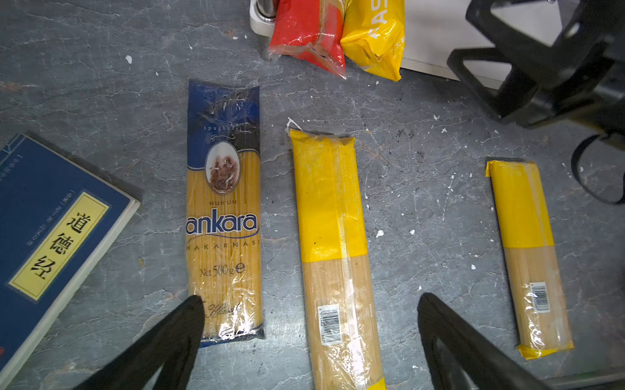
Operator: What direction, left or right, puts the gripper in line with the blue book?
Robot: Left.
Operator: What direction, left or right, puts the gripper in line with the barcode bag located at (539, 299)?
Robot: Right.
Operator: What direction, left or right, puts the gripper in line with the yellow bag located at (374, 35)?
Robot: Right.
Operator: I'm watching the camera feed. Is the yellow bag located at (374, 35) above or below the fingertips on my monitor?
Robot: Above.
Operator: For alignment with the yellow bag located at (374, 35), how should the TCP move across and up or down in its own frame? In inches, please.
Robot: Right 2.5 inches, then up 4.5 inches.
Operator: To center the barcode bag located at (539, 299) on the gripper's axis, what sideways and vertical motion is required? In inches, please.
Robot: Right 13.0 inches, then down 7.6 inches.
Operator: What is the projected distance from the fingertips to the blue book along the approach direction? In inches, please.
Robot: 4.7 inches.
